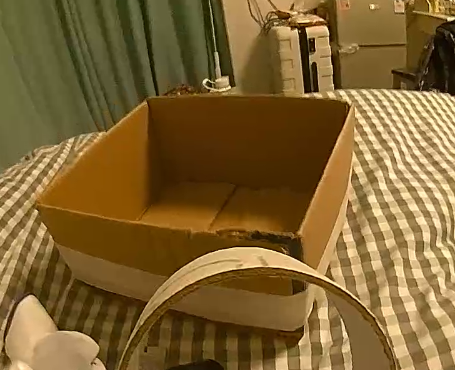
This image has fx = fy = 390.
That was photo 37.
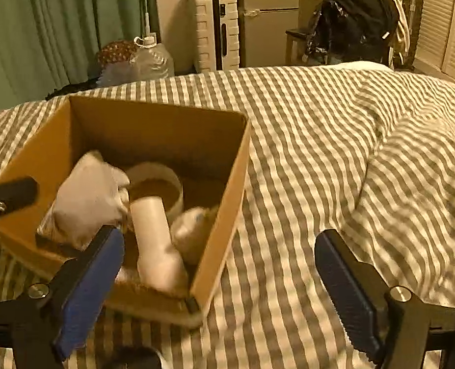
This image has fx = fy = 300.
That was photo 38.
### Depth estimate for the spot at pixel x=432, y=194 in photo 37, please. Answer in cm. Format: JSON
{"estimate_cm": 36.4}

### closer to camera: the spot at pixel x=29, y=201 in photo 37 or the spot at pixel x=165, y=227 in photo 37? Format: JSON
{"estimate": "spot at pixel x=165, y=227 in photo 37"}

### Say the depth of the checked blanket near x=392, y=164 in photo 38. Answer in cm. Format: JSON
{"estimate_cm": 35.5}

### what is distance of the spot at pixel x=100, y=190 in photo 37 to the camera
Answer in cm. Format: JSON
{"estimate_cm": 35.6}

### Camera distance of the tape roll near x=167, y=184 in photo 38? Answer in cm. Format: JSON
{"estimate_cm": 36.5}

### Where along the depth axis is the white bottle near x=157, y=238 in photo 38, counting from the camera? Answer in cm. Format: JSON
{"estimate_cm": 26.7}

